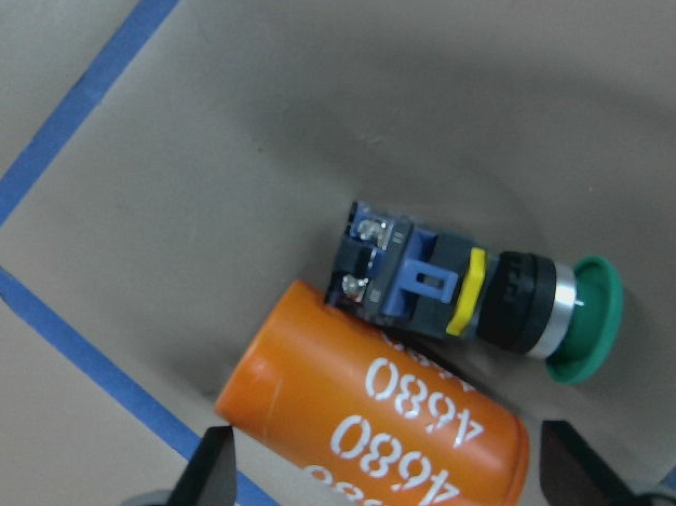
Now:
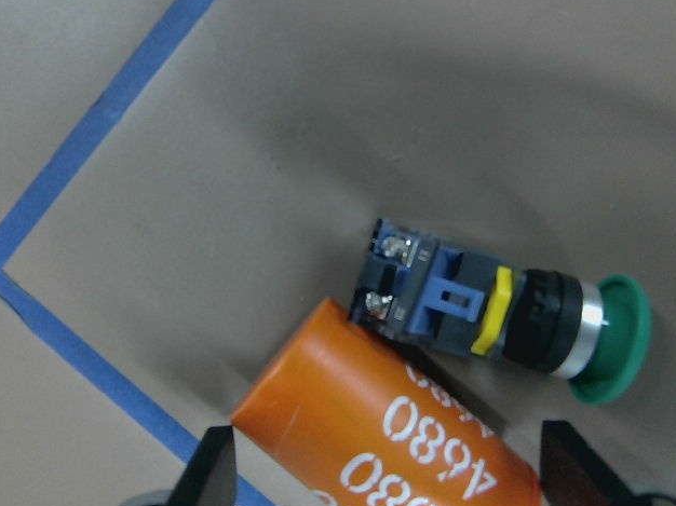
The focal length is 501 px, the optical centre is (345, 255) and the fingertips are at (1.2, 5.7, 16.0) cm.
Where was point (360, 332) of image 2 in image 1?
[337, 315]
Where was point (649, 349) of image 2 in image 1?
[621, 328]
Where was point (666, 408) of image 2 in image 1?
[640, 389]
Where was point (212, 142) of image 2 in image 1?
[193, 123]
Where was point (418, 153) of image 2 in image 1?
[399, 136]
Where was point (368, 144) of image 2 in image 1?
[350, 126]
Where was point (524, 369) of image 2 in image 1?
[499, 350]
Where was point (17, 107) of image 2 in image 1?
out of view
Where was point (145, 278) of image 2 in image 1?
[126, 260]
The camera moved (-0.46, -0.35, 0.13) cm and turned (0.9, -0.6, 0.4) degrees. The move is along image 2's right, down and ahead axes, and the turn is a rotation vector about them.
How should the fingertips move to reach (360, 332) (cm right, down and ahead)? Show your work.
In image 1: (337, 315)
Lens distortion: small
With the camera's turn undone = (337, 315) rotated by (-0.9, 0.6, -0.4) degrees = (343, 323)
Shift in x = 343 − 360 = -17 px
Pixels from centre = 343 − 345 = -2 px
Depth = (focal length × move right − pixels from centre × move ahead) ÷ shift = (501 × (-0.46) − (-2) × 0.13) ÷ (-17) = (-230.46 − (-0.26)) ÷ (-17) = -230.2 ÷ (-17) = 13.5 cm
Right of the camera = (x − centre x) × depth ÷ focal length = (360 − 345) × 13.5 ÷ 501 = 0.4 cm
Down from the camera = (y − centre y) × depth ÷ focal length = (332 − 255) × 13.5 ÷ 501 = 2.1 cm
From the fingertips = (right, down, depth) − fingertips = (0.4, 2.1, 13.5) − (1.2, 5.7, 16.0) = (-0.8, -3.6, -2.5) cm
Between the fingers? no
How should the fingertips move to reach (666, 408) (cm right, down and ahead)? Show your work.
In image 1: (640, 389)
Lens distortion: small
With the camera's turn undone = (640, 389) rotated by (-0.9, 0.6, -0.4) degrees = (649, 396)
Shift in x = 649 − 666 = -17 px
Pixels from centre = 649 − 345 = 304 px
Depth = (focal length × move right − pixels from centre × move ahead) ÷ shift = (501 × (-0.46) − 304 × 0.13) ÷ (-17) = (-230.46 − 39.52) ÷ (-17) = -269.98 ÷ (-17) = 15.9 cm
Right of the camera = (x − centre x) × depth ÷ focal length = (666 − 345) × 15.9 ÷ 501 = 10.2 cm
Down from the camera = (y − centre y) × depth ÷ focal length = (408 − 255) × 15.9 ÷ 501 = 4.9 cm
From the fingertips = (right, down, depth) − fingertips = (10.2, 4.9, 15.9) − (1.2, 5.7, 16.0) = (9.0, -0.8, -0.1) cm
Between the fingers? no
